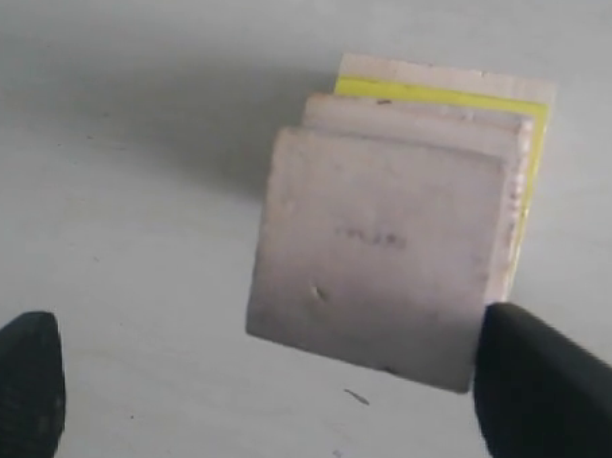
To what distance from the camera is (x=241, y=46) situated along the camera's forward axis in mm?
349

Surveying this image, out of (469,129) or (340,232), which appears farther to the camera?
(469,129)

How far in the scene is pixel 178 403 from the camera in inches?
14.97

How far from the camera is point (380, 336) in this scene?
11.6 cm

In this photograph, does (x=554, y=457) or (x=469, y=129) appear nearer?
(x=554, y=457)

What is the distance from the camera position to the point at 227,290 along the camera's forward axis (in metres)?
0.366

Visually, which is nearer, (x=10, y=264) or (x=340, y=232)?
(x=340, y=232)

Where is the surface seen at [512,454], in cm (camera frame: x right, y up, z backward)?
(3.2, -3.5, -11.2)

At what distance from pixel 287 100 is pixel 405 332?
24.8cm

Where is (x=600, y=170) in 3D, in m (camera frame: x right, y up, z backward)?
(0.135, 0.028, -0.316)

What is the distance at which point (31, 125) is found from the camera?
0.384 m

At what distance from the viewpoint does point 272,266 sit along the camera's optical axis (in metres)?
0.120

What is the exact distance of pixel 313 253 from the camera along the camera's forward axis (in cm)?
11.8

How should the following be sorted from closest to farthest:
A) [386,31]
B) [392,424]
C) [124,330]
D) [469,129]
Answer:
[469,129], [386,31], [392,424], [124,330]

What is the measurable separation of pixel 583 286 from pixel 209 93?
209 millimetres

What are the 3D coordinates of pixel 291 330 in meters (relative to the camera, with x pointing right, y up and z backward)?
(-0.003, -0.018, -0.120)

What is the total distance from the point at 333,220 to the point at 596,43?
247 millimetres

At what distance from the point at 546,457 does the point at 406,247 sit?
0.119 feet

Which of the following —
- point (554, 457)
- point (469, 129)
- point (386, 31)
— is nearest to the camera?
point (554, 457)

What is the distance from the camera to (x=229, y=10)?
0.348 meters

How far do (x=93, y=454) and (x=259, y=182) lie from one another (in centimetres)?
19.0

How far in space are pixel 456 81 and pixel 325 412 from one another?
0.193m

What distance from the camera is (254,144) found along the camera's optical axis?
35.3 cm
